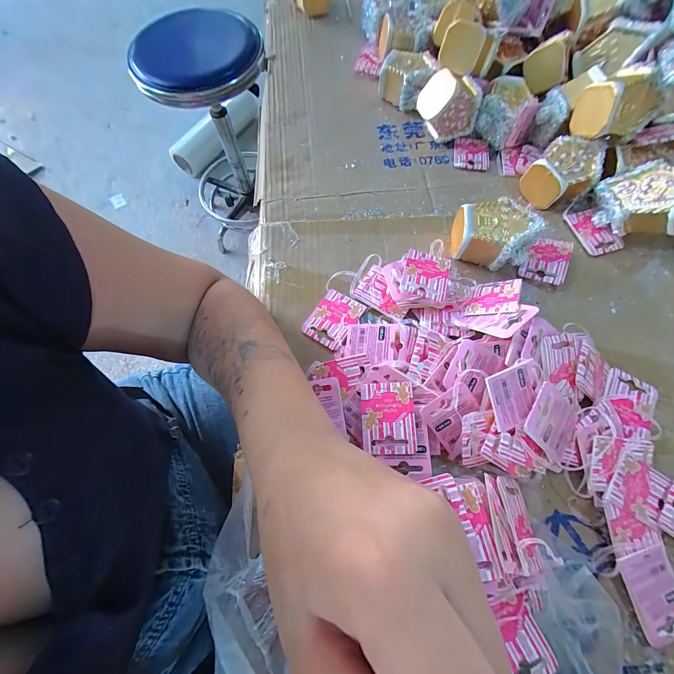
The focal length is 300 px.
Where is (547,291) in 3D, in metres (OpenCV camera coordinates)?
(0.234, -0.051, 0.336)

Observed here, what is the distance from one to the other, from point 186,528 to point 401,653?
0.320 m

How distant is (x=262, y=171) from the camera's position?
0.418 meters

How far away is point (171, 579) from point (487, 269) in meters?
0.454

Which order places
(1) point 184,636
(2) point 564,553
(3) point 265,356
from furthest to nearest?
(1) point 184,636 → (2) point 564,553 → (3) point 265,356

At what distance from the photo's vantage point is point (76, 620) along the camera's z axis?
0.507ft

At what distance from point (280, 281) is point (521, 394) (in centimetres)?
26.1

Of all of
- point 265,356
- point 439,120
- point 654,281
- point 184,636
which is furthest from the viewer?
point 439,120

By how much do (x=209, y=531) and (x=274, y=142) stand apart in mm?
507

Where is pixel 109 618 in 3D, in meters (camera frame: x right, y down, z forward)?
(-0.125, 0.156, 0.167)

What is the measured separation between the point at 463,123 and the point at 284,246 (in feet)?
1.001

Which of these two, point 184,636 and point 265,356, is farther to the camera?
point 184,636

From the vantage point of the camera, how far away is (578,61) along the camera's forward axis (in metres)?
0.411

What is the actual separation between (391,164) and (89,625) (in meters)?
0.509

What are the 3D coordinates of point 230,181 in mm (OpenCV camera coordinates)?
(-425, -620, 1204)

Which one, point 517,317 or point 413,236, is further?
point 413,236

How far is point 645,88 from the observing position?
0.325 m

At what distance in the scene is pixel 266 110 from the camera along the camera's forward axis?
46.9cm

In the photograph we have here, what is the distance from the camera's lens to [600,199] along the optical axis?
342 mm

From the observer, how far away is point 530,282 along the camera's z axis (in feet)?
1.115

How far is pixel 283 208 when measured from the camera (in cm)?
39.8

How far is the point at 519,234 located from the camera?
30.3cm

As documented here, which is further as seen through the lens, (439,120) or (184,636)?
(439,120)
